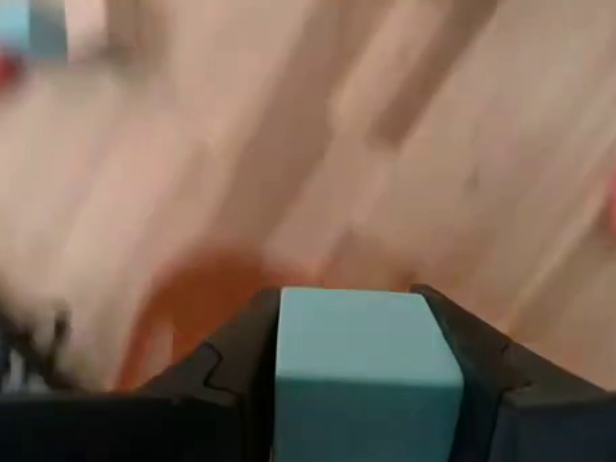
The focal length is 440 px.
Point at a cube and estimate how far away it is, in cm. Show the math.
Position in the image: (370, 382)
Opposite edges: (276, 379), (463, 385)
Size in the image = √((463 − 276)² + (385 − 379)²) = 187 px
Physical size ≈ 3.1 cm
Depth = focal length × physical size / size in the image = 440 × 3.1 / 187 = 7.3 cm
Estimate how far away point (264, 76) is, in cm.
24.2
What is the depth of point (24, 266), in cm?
29.2
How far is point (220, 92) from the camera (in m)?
0.25
